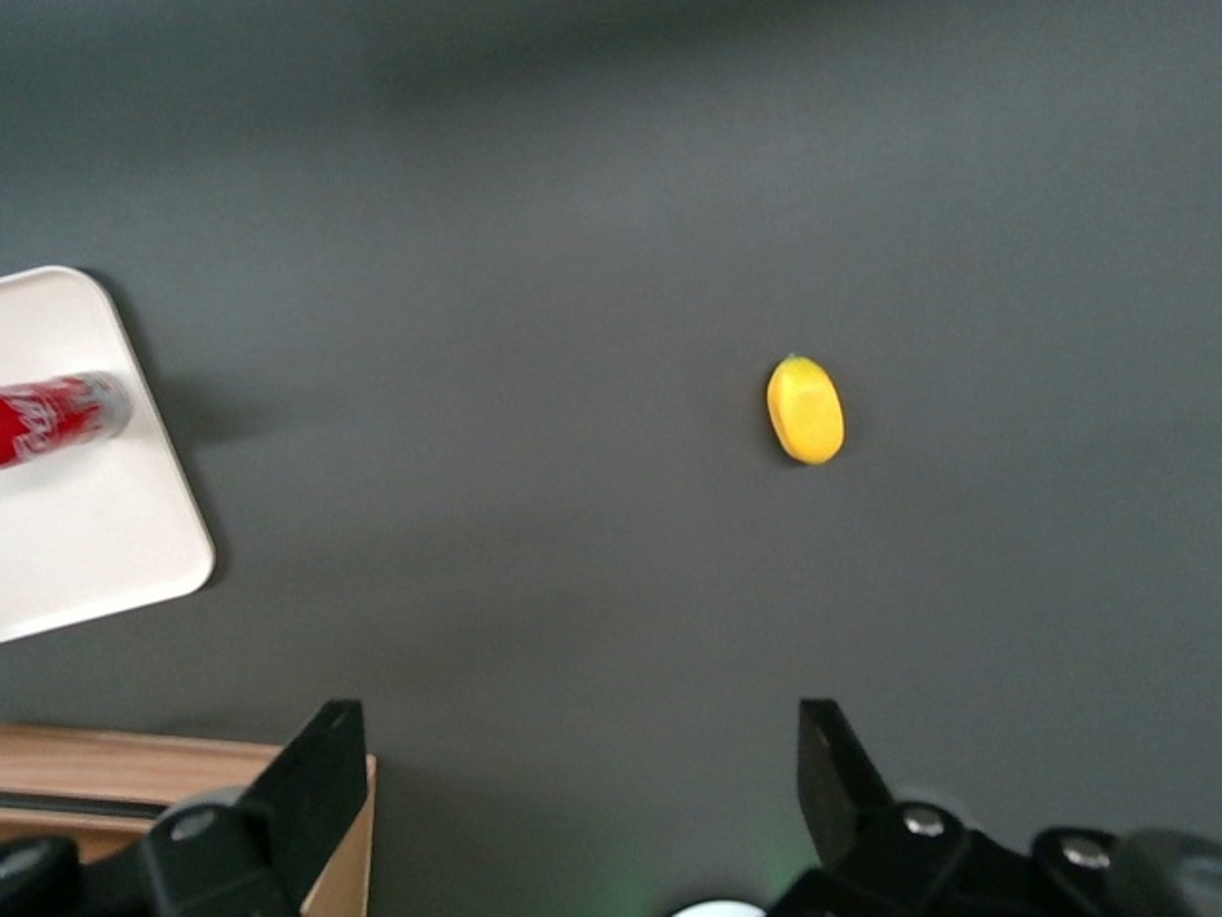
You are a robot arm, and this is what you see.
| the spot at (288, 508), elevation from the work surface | 0.0 inches |
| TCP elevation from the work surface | 17.1 inches |
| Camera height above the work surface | 22.6 inches |
